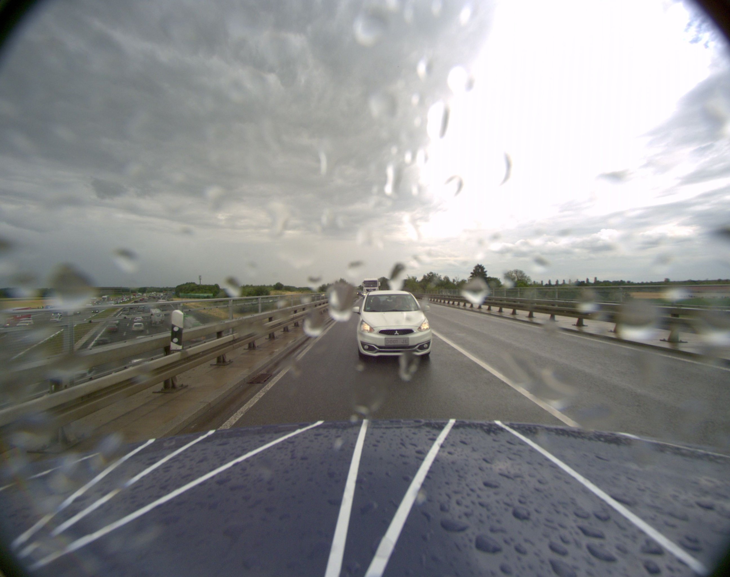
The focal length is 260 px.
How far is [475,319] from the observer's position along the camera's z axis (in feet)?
41.0

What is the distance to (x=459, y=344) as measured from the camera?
287 inches

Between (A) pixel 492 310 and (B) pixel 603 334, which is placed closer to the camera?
(B) pixel 603 334

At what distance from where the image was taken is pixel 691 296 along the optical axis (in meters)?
8.26

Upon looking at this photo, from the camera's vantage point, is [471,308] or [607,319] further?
[471,308]

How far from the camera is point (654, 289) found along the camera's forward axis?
934 centimetres

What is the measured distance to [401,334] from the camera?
5.45 m

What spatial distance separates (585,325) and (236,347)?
1159cm

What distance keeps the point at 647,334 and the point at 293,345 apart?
10.5 meters

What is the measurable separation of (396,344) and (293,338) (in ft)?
14.5

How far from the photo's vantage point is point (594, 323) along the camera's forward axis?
7.84m

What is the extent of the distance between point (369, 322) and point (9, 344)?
501 cm

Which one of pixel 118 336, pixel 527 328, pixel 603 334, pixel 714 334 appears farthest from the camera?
pixel 527 328

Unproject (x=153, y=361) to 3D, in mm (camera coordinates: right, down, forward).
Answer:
(-2870, 937, 3457)

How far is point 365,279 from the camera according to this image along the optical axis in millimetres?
41305

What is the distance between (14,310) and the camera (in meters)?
66.3

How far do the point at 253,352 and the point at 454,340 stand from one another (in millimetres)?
5691

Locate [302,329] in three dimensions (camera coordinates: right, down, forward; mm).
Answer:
(-2575, 1529, 10377)

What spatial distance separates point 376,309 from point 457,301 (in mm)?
14024

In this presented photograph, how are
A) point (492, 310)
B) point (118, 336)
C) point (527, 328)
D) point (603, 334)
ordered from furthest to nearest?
point (492, 310)
point (527, 328)
point (603, 334)
point (118, 336)

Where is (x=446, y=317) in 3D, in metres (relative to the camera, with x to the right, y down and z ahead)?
(4.22, 1.39, 13.57)

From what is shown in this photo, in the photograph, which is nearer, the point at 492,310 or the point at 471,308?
the point at 492,310

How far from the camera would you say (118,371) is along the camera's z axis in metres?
2.98
